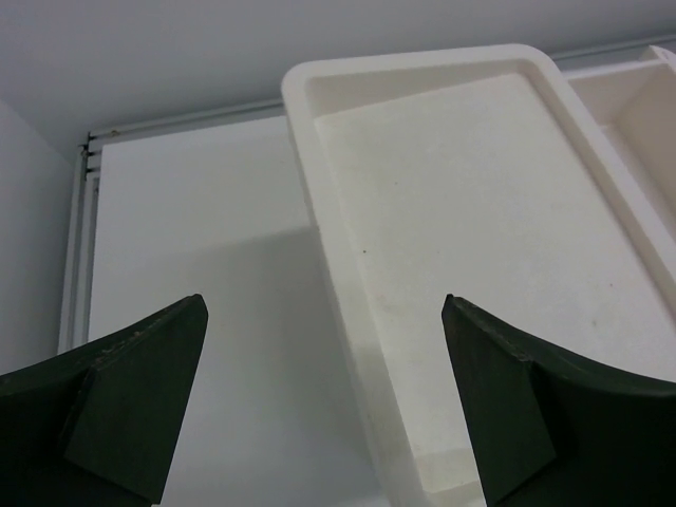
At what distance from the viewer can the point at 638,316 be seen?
230 mm

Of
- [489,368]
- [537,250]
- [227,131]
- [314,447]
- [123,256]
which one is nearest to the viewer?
[489,368]

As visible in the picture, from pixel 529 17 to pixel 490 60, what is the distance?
0.414m

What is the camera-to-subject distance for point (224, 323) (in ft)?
1.591

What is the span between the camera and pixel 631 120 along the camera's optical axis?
364 mm

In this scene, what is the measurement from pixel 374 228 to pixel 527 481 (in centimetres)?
18.3

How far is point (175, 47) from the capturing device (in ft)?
1.787

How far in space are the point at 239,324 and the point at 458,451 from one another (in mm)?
330

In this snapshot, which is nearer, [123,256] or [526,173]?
[526,173]

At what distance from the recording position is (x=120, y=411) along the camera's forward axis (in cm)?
9.3

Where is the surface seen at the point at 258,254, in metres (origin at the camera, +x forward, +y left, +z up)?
(0.520, 0.105, 0.000)

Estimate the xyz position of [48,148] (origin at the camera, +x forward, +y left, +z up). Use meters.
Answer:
(0.642, 0.461, 0.166)

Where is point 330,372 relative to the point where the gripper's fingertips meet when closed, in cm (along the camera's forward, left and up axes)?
(30.8, 0.7, -11.2)

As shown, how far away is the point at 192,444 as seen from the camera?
0.434 m

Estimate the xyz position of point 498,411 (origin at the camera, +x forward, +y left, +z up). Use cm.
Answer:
(9.9, -3.7, -3.8)

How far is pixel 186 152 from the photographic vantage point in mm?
590

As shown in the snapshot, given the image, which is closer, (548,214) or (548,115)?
(548,214)

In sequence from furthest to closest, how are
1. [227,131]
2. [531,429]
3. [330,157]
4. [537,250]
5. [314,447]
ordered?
1. [227,131]
2. [314,447]
3. [330,157]
4. [537,250]
5. [531,429]

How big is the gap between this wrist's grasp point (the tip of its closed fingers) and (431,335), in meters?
0.102

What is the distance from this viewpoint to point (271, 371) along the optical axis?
1.510 ft

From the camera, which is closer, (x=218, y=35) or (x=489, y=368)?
(x=489, y=368)

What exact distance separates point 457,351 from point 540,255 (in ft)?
0.475

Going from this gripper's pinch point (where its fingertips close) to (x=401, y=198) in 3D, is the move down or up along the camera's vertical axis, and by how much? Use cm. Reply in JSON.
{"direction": "up", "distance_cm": 5.4}

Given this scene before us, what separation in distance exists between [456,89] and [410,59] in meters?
0.044

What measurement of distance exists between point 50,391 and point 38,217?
25.71 inches

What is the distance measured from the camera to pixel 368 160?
0.276 meters

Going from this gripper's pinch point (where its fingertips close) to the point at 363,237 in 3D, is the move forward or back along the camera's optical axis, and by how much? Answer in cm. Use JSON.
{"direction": "forward", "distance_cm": 10.4}
